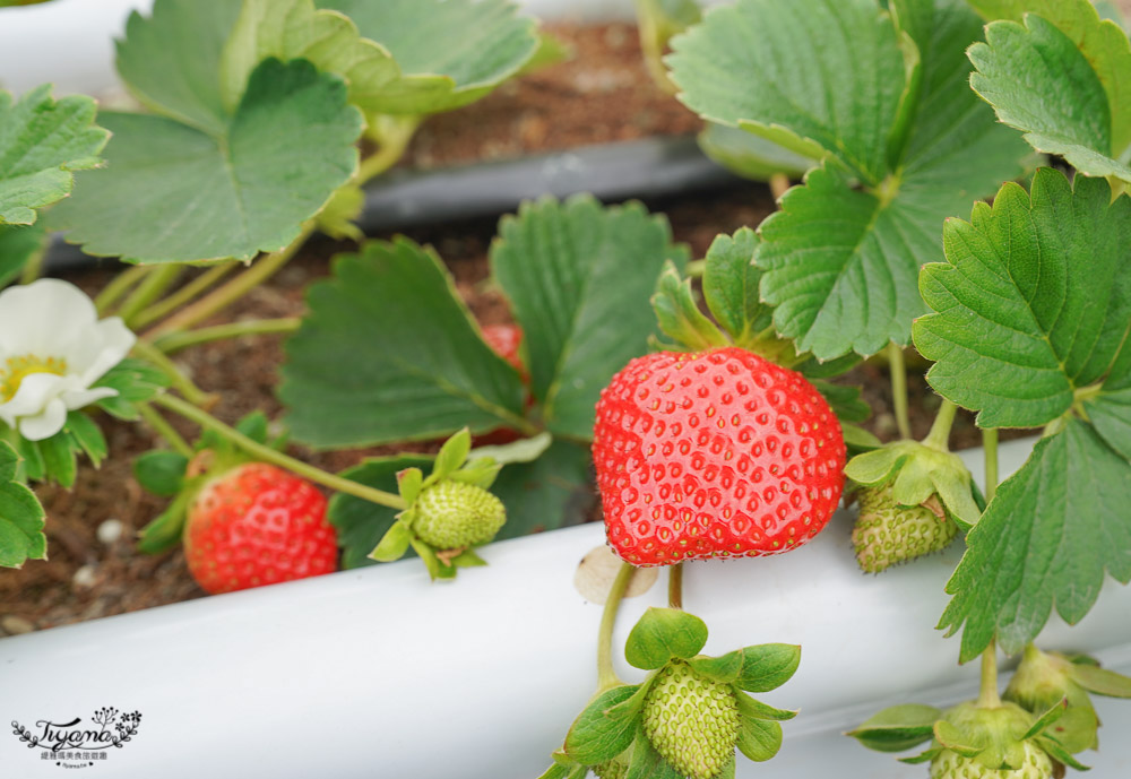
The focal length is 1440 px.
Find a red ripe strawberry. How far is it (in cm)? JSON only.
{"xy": [713, 458], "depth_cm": 22.5}
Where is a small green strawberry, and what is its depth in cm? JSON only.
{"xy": [446, 510], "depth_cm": 24.1}
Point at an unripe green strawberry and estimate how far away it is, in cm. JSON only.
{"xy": [896, 529], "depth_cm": 23.1}
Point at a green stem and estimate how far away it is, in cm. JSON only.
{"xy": [281, 456], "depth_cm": 27.5}
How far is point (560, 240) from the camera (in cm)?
31.9
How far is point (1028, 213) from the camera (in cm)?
22.6
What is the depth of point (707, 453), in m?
0.225
